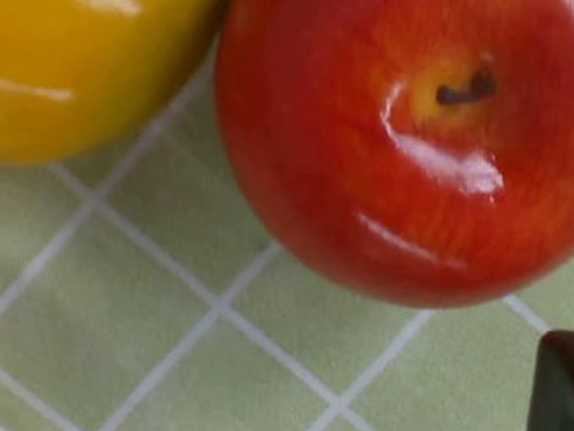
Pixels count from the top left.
Let me check the distance from the surface at (62, 318) to the surface at (379, 231). (Unit: inches)
=> I'd say 3.7 inches.
Is the surface at (301, 199) farther from the camera than the surface at (197, 322), or is it the other way around?
=> The surface at (197, 322).
Tell me the distance from the viewpoint to the surface at (62, 318). (Unit: inches)
=> Looks like 8.9 inches.
From the camera, how far is the surface at (379, 231), in inches?
=> I'd say 6.5 inches.
how far away is the surface at (541, 205) from the camera in this shot
(Unit: inches)
=> I'd say 6.6 inches.
Is the surface at (194, 307) further away from the camera than the surface at (570, 115)?
=> Yes
Taking depth into account, what's the distance between the surface at (197, 322) and the surface at (570, 115), in inches?
=> About 4.1 inches.
